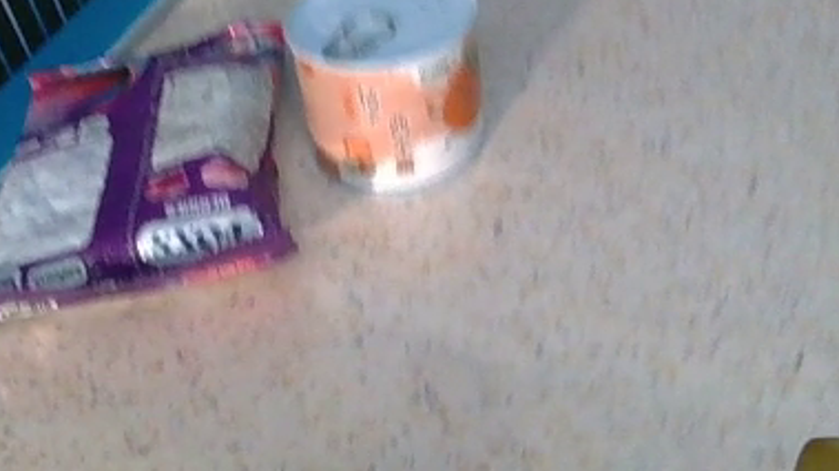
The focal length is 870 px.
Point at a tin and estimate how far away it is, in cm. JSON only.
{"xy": [379, 36], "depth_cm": 32.6}
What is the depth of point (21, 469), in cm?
27.9
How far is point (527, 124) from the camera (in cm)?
36.7
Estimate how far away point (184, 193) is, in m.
0.321
